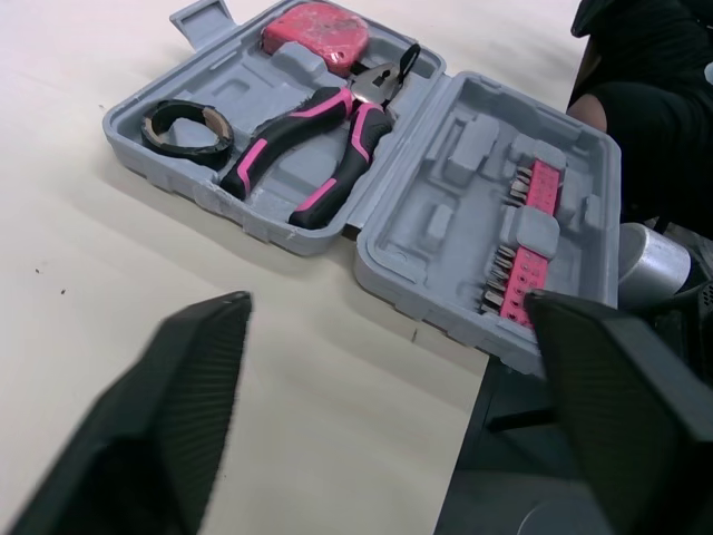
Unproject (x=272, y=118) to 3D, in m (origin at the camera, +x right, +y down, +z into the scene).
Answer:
(-0.042, -0.079, 0.230)

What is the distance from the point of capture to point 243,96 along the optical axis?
24.1 centimetres

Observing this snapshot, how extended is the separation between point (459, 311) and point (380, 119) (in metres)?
0.127

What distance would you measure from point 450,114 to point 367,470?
21.5 cm

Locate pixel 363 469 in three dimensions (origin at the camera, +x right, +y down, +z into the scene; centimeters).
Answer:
(0.4, 6.9, 15.0)

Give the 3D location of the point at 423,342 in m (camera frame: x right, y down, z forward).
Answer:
(0.030, 0.031, 0.184)

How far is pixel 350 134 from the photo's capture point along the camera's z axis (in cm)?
23.3

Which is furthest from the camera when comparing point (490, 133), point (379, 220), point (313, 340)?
point (490, 133)

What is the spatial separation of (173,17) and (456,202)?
178 mm

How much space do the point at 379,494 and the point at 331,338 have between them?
0.194 ft

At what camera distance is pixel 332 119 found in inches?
9.50

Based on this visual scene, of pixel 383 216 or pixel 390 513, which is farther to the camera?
pixel 383 216

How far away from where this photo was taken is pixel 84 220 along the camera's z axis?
18.1 cm

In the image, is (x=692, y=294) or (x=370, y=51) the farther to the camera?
(x=370, y=51)

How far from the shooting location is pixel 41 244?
17.1 centimetres

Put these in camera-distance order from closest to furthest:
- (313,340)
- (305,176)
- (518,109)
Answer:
(313,340) → (305,176) → (518,109)

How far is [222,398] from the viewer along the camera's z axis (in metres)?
0.082

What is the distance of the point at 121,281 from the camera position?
0.169 meters

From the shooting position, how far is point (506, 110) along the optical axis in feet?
0.969

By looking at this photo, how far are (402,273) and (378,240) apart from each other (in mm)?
21

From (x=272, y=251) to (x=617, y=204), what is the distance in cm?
19.7

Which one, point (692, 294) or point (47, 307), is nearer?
point (47, 307)

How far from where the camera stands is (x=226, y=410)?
86mm
